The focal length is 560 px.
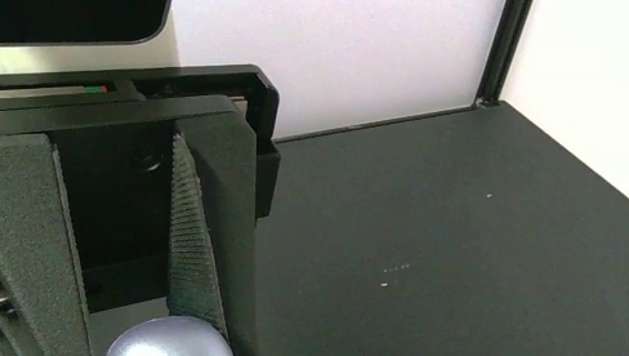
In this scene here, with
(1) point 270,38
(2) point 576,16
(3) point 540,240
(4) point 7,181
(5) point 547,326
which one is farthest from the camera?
(2) point 576,16

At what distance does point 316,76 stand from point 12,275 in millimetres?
714

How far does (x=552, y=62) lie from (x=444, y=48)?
0.163 meters

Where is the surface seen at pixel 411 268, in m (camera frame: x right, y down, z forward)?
(0.105, 0.099, 0.595)

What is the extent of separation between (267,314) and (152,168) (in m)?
0.407

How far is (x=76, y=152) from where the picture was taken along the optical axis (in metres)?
0.131

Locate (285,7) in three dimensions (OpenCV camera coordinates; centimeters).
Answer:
(-3.6, -21.3, 72.4)

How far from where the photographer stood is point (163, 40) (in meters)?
0.154

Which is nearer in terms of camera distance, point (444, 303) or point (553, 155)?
point (444, 303)

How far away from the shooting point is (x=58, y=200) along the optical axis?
12.1 centimetres

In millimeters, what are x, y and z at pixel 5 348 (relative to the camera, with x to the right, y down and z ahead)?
(-81, 45, 146)

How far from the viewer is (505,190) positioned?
28.73 inches

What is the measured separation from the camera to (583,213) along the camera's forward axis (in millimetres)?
705

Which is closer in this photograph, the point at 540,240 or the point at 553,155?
the point at 540,240

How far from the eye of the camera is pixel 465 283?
0.586 m

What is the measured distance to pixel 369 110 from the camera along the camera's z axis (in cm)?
88.3

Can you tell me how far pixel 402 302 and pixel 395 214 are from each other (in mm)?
137

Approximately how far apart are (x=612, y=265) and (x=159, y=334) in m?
0.645

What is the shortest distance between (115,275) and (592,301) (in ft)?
1.847

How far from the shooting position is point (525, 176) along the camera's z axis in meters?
0.761

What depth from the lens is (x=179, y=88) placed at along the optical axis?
0.515ft

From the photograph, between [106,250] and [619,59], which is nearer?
[106,250]

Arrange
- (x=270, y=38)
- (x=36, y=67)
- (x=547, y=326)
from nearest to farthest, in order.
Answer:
1. (x=36, y=67)
2. (x=547, y=326)
3. (x=270, y=38)
